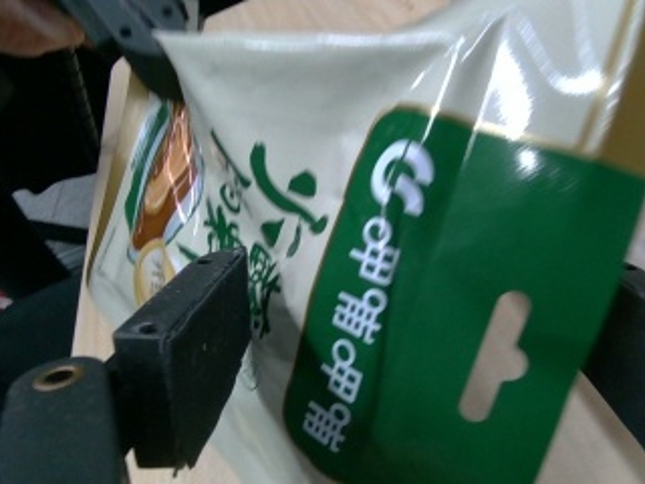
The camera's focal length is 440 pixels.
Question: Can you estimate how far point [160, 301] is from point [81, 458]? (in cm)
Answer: 3cm

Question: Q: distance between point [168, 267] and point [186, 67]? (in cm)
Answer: 7cm

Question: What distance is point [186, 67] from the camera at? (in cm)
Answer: 11cm

